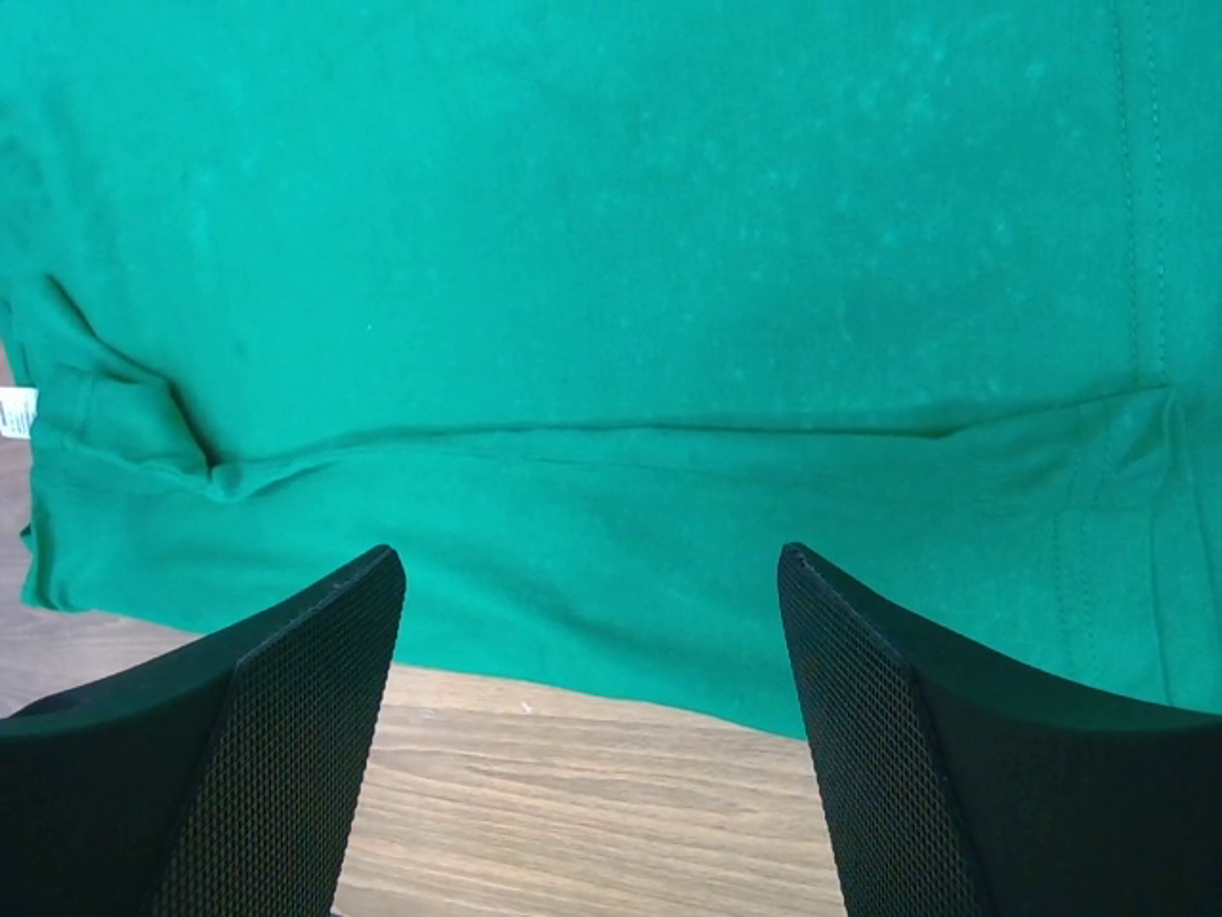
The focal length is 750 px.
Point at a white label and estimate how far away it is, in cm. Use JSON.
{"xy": [20, 402], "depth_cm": 44.3}
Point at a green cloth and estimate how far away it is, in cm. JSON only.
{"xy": [587, 304], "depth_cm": 24.9}
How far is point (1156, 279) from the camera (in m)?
0.172
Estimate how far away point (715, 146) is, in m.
0.216
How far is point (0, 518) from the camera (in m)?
0.521
